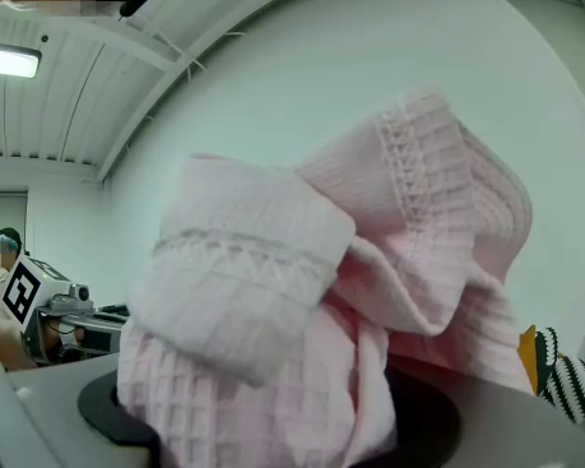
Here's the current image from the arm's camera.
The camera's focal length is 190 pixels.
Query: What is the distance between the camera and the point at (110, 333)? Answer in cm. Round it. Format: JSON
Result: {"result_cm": 13}
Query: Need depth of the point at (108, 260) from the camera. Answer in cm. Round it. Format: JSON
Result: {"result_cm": 170}
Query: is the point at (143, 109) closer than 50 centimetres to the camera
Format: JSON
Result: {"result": false}
